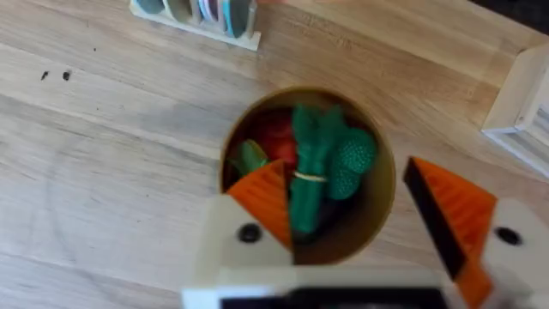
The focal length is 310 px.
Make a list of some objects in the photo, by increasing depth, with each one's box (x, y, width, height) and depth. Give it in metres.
1. green toy vegetable: [327, 128, 50, 72], 0.242 m
2. green toy vegetable: [227, 140, 41, 36], 0.245 m
3. green toy vegetable: [290, 105, 57, 129], 0.246 m
4. brown bowl: [220, 87, 175, 177], 0.265 m
5. red toy vegetable: [250, 111, 48, 68], 0.268 m
6. white dish rack: [130, 0, 131, 52], 0.291 m
7. wooden box: [482, 45, 67, 133], 0.329 m

